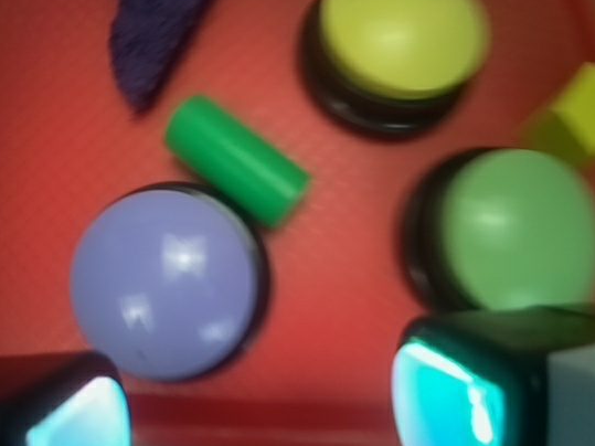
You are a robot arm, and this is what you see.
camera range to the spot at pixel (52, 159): 0.164 m
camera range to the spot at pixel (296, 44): 0.187 m
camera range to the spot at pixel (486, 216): 0.147 m
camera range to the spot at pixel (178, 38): 0.165 m
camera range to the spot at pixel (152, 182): 0.168 m
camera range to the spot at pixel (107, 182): 0.165 m
